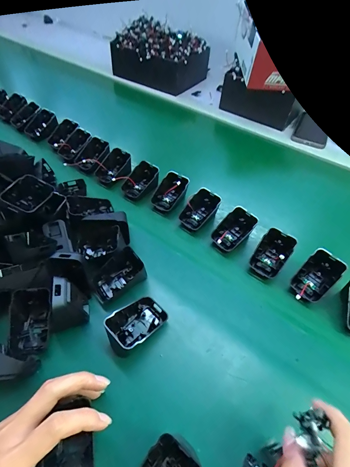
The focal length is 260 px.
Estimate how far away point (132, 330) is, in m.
0.281
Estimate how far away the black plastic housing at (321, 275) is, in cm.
35.6
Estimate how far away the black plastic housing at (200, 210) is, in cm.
42.4
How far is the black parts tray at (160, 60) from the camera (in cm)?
72.4
